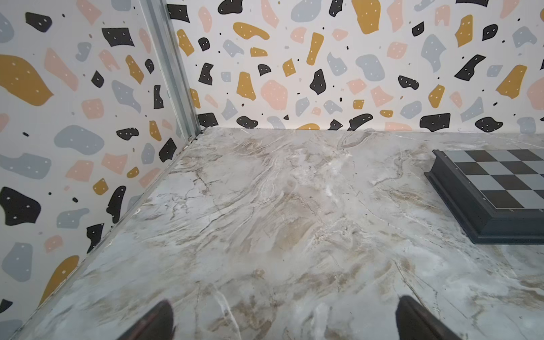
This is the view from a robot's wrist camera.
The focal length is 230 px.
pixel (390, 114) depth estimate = 45.6 centimeters
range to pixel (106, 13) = 35.5 centimeters
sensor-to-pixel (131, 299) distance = 21.9 centimeters
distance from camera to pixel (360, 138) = 41.9 centimeters
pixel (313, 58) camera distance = 43.3 centimeters
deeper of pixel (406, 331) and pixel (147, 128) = Pixel (147, 128)
